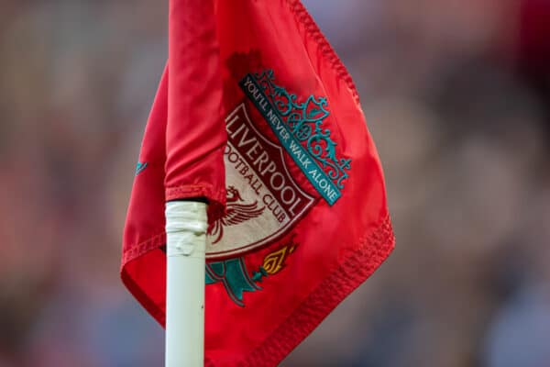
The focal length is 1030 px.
<question>In this picture, how far from the camera is the spot at (159,295) (m)? Tell me briefly.</question>
<answer>Around 0.879 meters.</answer>
<question>For this image, determine the depth of the spot at (290,267). In m, please. Tell me briefly.</question>
<answer>Depth: 0.867 meters.</answer>
<question>What's the 3D distance the embroidered badge at pixel (269,181) to the liver bird emblem at pixel (234,214) (m)? Tell me briefly.</question>
<answer>0.041 meters</answer>
<question>Depth reading at the embroidered badge at pixel (269,181) (m)? Tell me briefly.</question>
<answer>Maybe 0.867 meters.</answer>
<question>More than 1.6 meters between the camera and the liver bird emblem? Reply YES or NO.</question>
<answer>NO</answer>
